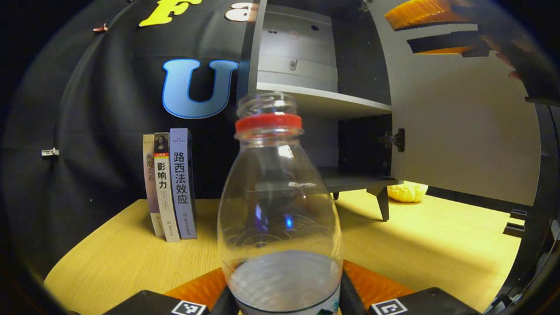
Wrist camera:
Query: Calculate the distance from the point at x=377, y=265 to the wooden table at x=434, y=240. Use inches. Round it.
Result: 7 inches
Query: quick check: the point at x=390, y=253 or the grey cabinet at x=319, y=71 closer to cam?
Result: The point at x=390, y=253
Query: I'd like the distance from the camera to the wooden table at x=434, y=240. Use inches. Round it.
Result: 12 inches
Query: Which of the point at x=385, y=262 and the point at x=260, y=248 is at the greater distance from the camera?
Result: The point at x=385, y=262
Query: How far away from the viewer does the point at x=269, y=214 sit? Use inches. Round it.
Result: 3 inches
